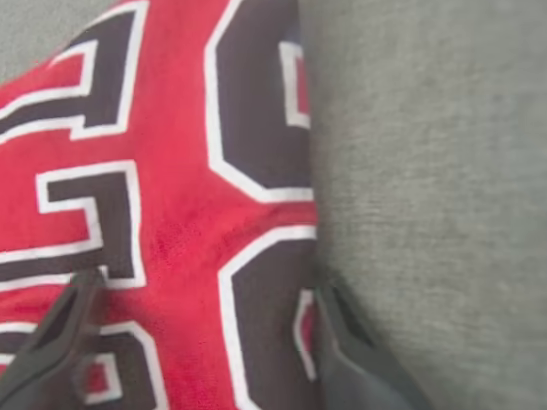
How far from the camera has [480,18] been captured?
0.282 feet

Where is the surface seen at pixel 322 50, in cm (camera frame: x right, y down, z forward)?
(1.0, -3.1, 10.2)

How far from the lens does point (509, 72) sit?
81mm

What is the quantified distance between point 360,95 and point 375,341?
44 mm

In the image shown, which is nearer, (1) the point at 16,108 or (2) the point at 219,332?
(2) the point at 219,332

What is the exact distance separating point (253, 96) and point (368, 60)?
23mm

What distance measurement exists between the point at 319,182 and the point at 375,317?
26 mm

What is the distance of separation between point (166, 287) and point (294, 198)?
29 millimetres

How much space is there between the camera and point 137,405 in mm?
88

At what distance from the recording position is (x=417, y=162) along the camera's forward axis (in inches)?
3.33

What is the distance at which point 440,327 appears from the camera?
0.078m

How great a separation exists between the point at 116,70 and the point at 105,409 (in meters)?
0.068

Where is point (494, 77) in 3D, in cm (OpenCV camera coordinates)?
(3.4, -2.0, 8.2)

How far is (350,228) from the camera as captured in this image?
88 millimetres

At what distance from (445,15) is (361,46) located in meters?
0.015

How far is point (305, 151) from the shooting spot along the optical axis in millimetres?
91

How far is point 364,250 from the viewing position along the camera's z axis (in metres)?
0.086

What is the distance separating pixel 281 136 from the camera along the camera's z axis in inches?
3.54

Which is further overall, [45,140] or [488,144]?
[45,140]

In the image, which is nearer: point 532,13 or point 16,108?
point 532,13

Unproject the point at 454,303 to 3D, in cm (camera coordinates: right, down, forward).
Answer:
(2.6, 1.4, 7.7)
